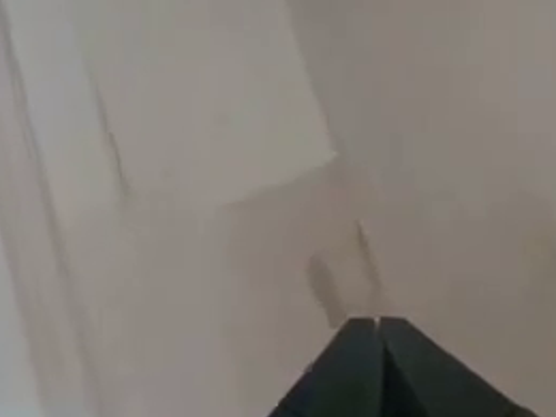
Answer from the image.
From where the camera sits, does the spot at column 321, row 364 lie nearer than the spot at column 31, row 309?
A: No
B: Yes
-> B: Yes
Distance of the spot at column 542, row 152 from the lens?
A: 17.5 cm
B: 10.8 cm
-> A: 17.5 cm
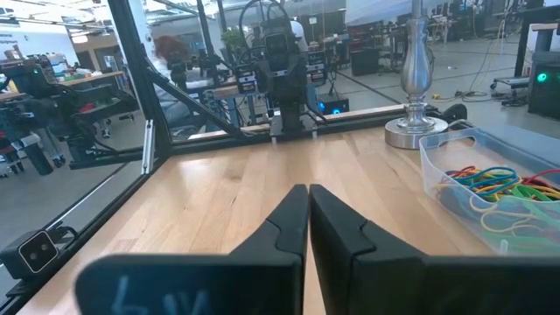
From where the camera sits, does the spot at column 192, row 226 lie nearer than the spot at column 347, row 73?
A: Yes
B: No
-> A: Yes
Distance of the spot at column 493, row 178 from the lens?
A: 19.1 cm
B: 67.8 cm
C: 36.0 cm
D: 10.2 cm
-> C: 36.0 cm
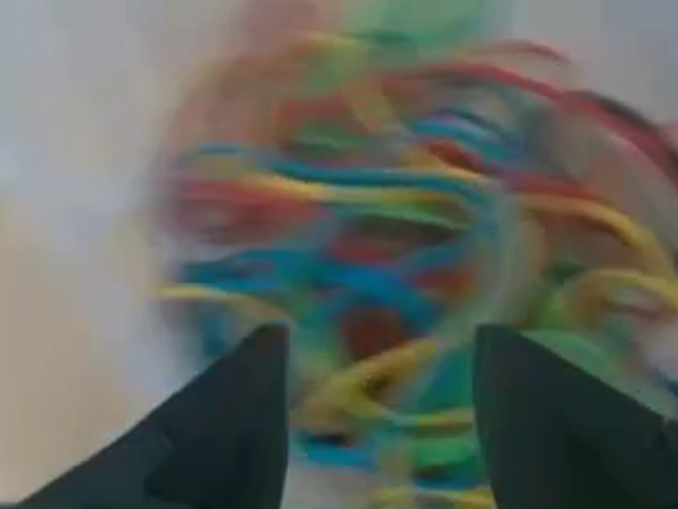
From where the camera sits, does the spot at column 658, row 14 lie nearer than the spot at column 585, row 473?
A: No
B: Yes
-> A: No
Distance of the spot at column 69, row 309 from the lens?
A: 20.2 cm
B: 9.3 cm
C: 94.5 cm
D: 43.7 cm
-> A: 20.2 cm
